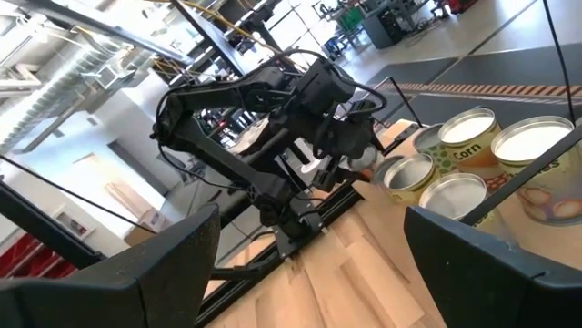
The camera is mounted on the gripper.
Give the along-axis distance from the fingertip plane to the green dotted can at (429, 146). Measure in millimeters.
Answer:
Around 359 millimeters to go.
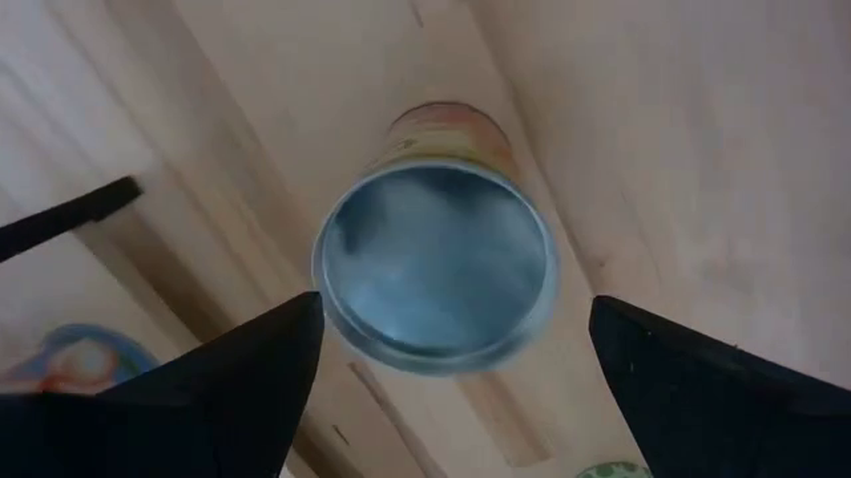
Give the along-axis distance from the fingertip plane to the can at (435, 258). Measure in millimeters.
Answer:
Around 10 millimeters to go.
